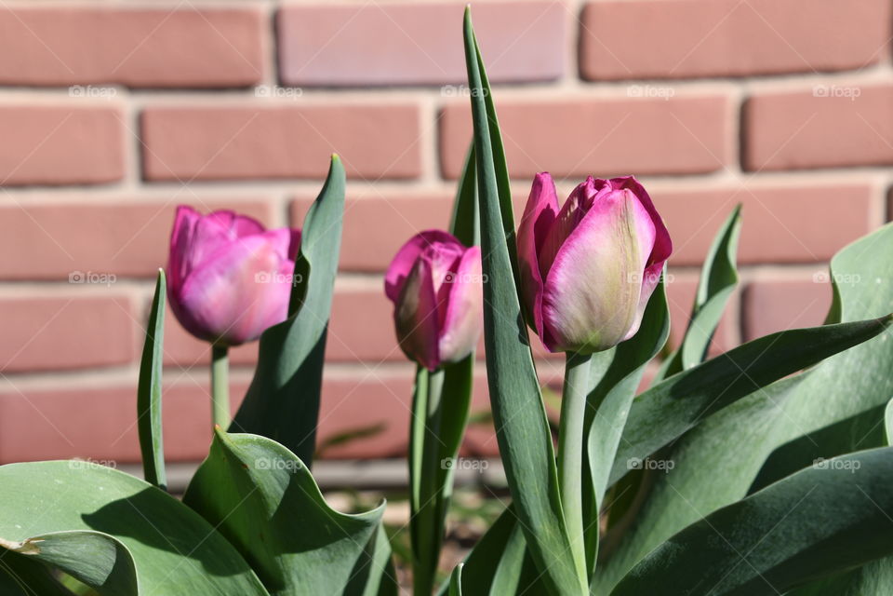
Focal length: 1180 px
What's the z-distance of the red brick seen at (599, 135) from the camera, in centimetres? approximately 87.9 centimetres
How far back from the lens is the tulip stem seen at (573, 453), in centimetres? approximately 43.1 centimetres
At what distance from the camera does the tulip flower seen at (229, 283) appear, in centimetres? approximately 50.7 centimetres
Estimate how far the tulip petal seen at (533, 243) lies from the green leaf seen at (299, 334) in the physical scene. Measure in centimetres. approximately 12.0 centimetres
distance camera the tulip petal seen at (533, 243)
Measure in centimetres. approximately 41.2 centimetres
